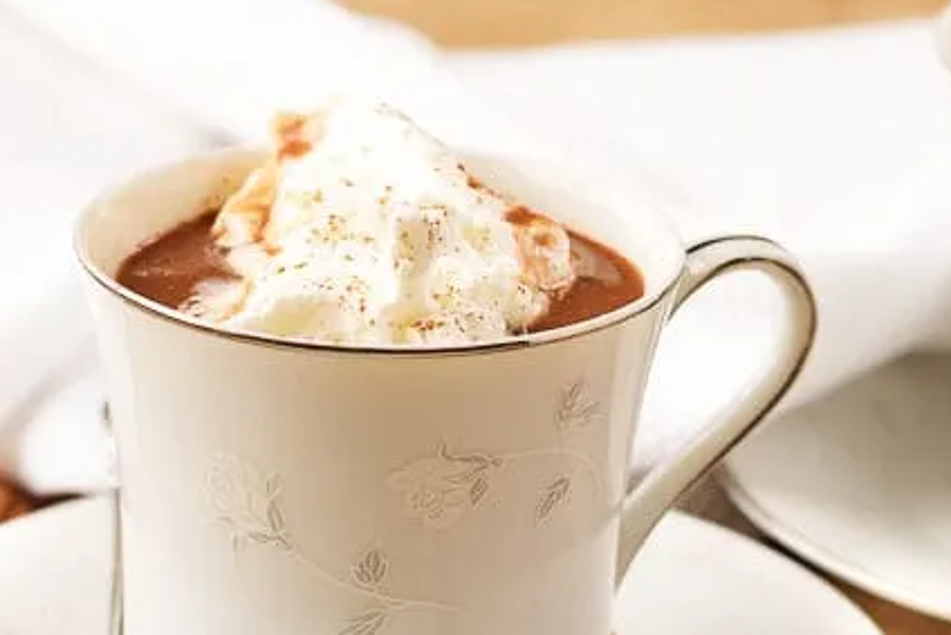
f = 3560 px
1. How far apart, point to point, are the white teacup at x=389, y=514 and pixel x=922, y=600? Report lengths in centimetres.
12.9 cm.
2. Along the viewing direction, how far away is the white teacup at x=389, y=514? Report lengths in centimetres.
46.6 cm.
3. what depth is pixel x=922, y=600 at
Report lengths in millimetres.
567 mm.
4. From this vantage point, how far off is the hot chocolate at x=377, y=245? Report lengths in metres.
0.474 m.
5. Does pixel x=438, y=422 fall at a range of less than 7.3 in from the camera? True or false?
False.
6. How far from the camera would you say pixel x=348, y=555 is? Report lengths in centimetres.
46.9 cm.
